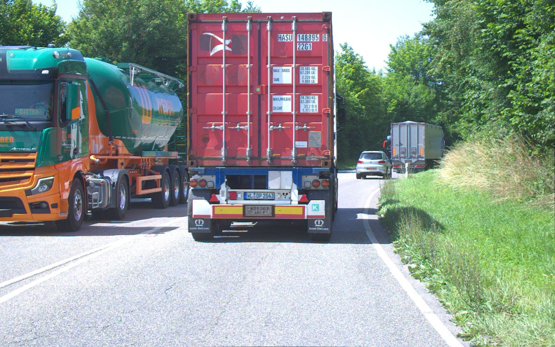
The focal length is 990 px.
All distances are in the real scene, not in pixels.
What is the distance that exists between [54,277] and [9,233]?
7018mm

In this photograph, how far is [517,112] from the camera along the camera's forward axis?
77.0 ft

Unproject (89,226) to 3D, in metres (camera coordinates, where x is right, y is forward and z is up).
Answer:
(-3.73, 19.86, -1.13)

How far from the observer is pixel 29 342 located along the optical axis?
7.88 m

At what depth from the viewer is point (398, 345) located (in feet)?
25.5

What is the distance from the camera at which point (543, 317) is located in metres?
8.29

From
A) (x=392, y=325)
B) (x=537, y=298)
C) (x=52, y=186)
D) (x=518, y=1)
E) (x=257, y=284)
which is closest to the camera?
(x=392, y=325)

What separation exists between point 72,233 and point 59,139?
1782 mm

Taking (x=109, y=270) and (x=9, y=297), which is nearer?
(x=9, y=297)

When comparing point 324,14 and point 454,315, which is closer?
point 454,315

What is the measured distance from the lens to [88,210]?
19416 millimetres

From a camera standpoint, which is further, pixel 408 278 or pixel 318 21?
pixel 318 21

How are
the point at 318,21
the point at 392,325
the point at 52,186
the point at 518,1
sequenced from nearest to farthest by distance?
the point at 392,325 → the point at 318,21 → the point at 52,186 → the point at 518,1

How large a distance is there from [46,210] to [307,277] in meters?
8.28

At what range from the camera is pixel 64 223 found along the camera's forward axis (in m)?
21.2

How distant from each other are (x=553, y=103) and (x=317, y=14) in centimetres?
624

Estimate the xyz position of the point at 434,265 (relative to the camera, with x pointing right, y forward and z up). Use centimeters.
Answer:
(193, 1209, -116)

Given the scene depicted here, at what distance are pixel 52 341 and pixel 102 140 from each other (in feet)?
40.4

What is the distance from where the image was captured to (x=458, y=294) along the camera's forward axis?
9.79 metres

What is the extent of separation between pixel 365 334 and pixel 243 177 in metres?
8.97

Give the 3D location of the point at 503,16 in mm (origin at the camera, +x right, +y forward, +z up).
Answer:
(5368, 23328, 3603)

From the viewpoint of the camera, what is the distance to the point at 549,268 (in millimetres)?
11539

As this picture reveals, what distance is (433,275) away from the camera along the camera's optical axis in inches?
463
